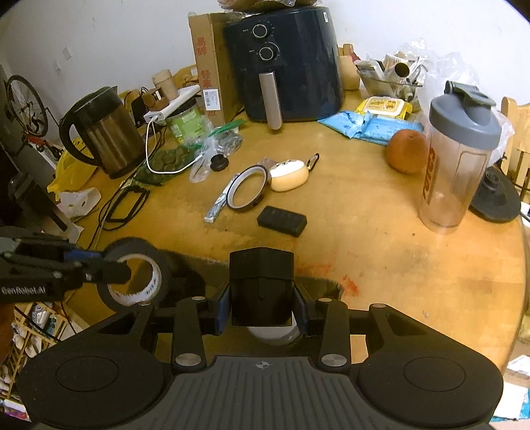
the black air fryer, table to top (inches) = 11
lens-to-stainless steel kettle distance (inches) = 21
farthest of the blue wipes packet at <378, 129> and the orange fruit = blue wipes packet
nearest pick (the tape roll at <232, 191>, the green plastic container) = tape roll
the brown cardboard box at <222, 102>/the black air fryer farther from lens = brown cardboard box
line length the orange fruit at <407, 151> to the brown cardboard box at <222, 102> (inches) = 18
